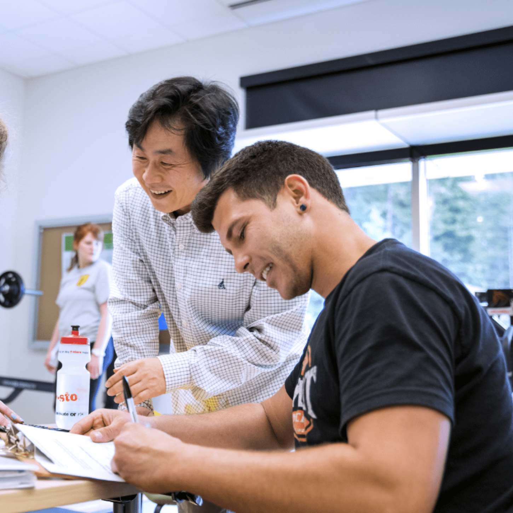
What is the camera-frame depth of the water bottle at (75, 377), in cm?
134.8
